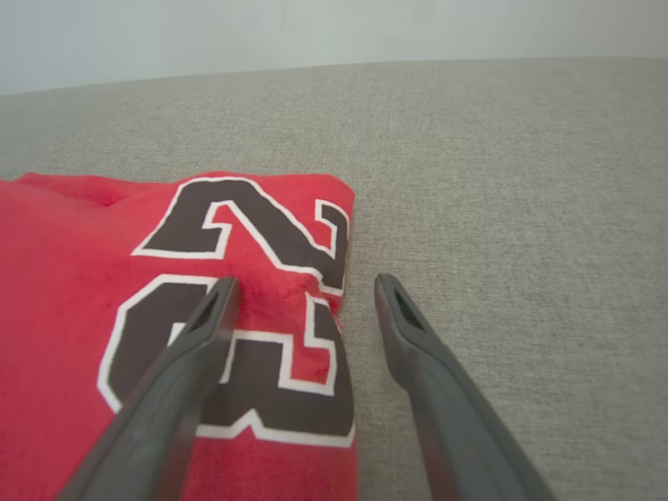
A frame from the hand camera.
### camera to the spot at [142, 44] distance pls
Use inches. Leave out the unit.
18.5

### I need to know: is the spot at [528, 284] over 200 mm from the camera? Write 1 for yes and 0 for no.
0

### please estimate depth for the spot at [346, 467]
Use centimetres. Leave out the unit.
9.3

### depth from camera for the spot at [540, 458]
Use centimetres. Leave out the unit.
10.8

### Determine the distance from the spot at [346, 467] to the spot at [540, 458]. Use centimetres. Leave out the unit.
6.3

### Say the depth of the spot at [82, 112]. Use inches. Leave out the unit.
11.1

